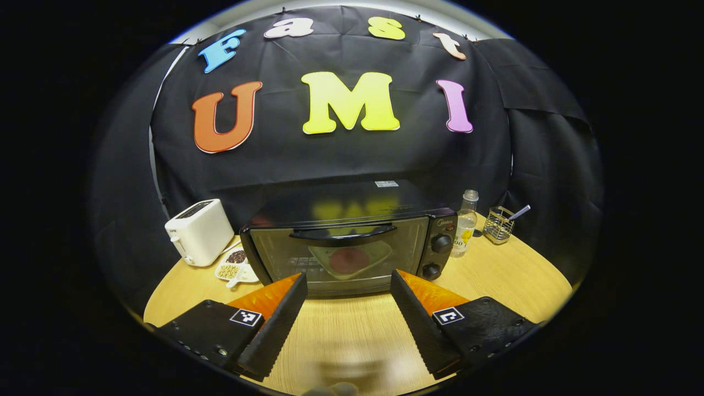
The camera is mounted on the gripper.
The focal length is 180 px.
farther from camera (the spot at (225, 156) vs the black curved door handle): the spot at (225, 156)
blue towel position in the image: no blue towel visible
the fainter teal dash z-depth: fainter teal dash not visible
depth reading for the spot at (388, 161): 55 cm
